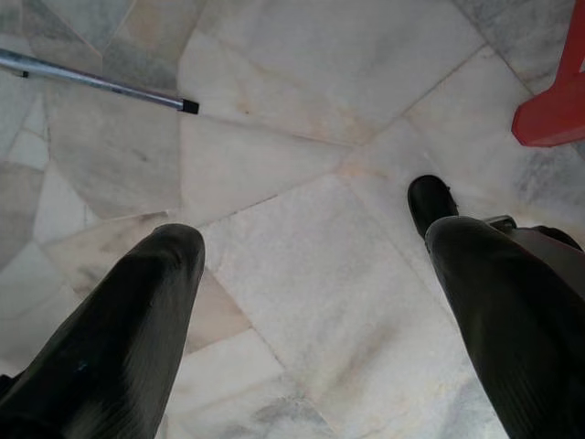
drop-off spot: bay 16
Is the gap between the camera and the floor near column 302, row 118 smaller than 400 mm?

Nope.

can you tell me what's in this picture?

two dark gripper fingers reach over a pale marble-patterned floor, with a thin metal rod at the upper left, part of something red at the upper right and a black rounded object by the right finger.

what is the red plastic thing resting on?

it's resting on the stone floor.

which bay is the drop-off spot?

bay 16

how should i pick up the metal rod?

close the jaws gently around its shaft, a little back from the black tip, and lift it slowly.

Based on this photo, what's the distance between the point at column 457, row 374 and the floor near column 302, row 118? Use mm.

531

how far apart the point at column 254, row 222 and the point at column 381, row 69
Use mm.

348

